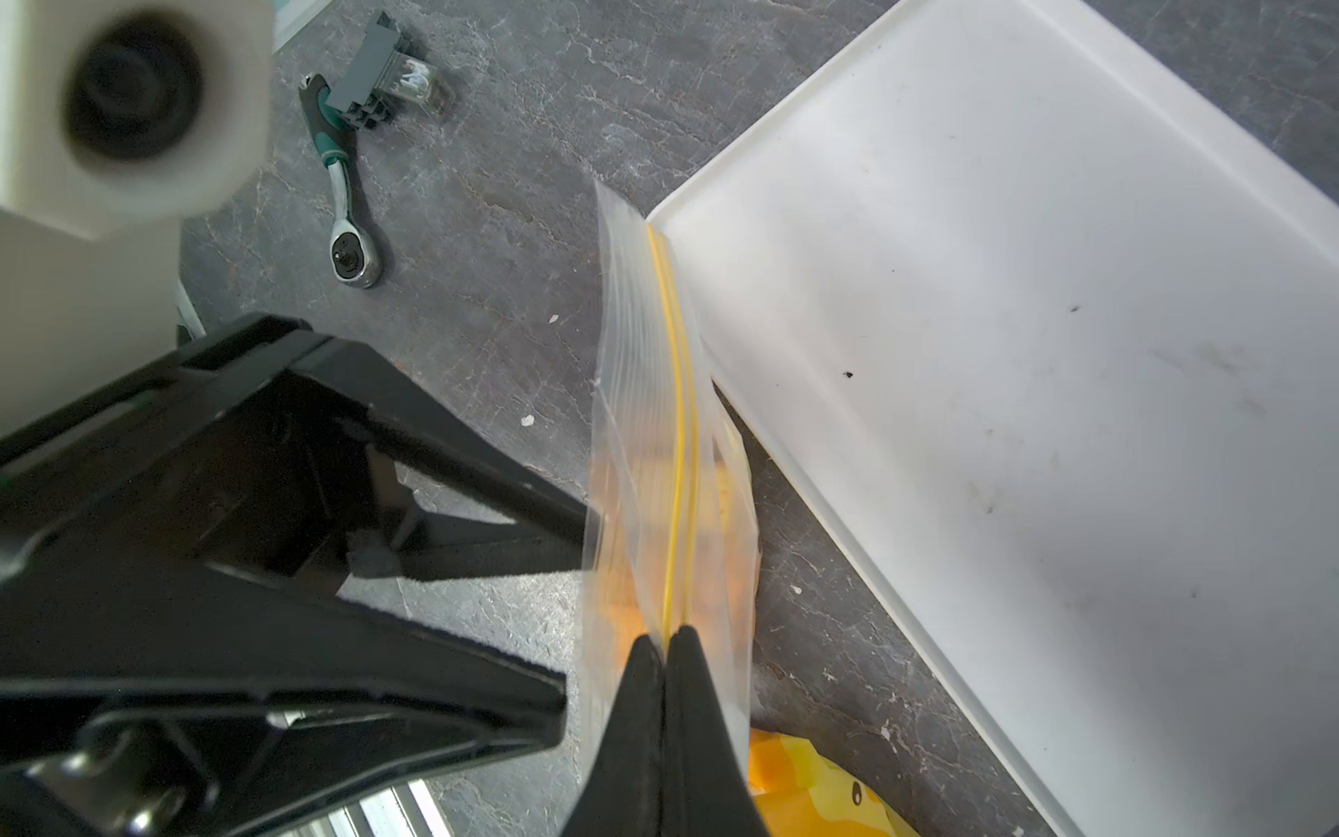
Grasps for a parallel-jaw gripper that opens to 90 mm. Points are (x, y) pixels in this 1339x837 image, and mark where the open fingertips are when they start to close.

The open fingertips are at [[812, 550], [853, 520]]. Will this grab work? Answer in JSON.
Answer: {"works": true}

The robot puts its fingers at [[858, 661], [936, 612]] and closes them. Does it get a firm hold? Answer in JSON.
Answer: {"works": false, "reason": "slips"}

